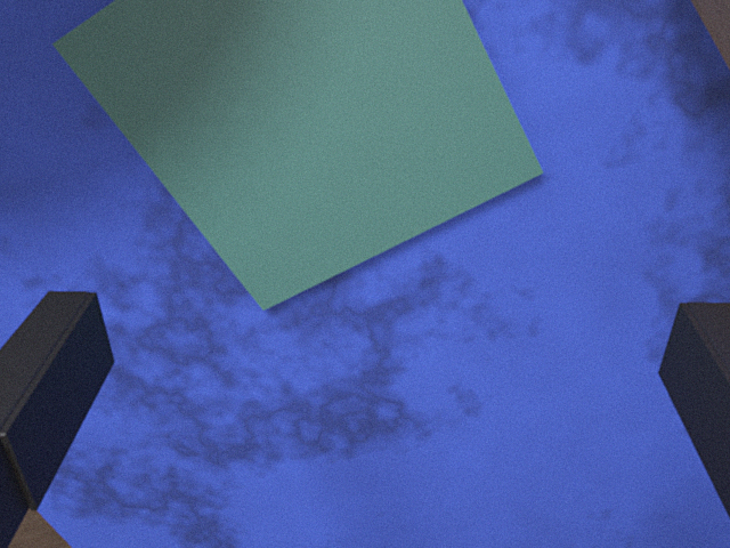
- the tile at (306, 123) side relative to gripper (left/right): Left
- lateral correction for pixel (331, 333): Left: 0.6 inches
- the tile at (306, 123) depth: 6.9 inches
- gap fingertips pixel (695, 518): 8.1 inches
